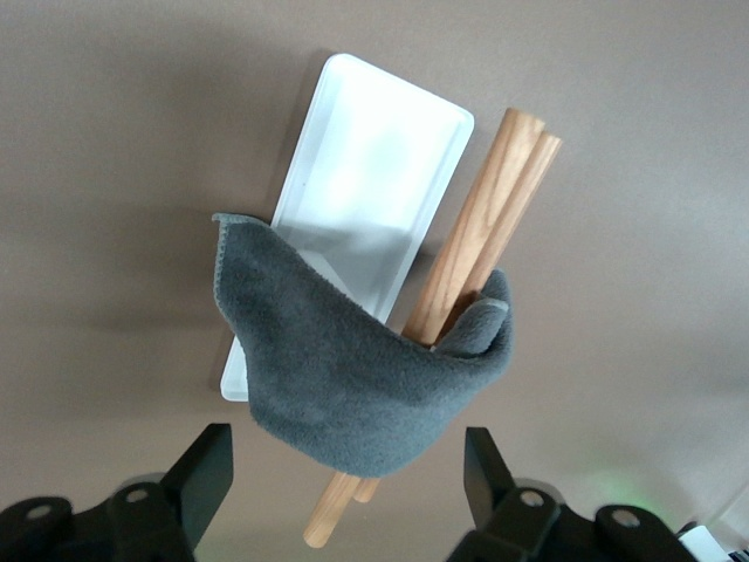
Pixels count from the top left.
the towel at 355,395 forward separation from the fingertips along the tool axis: 2.9 centimeters.
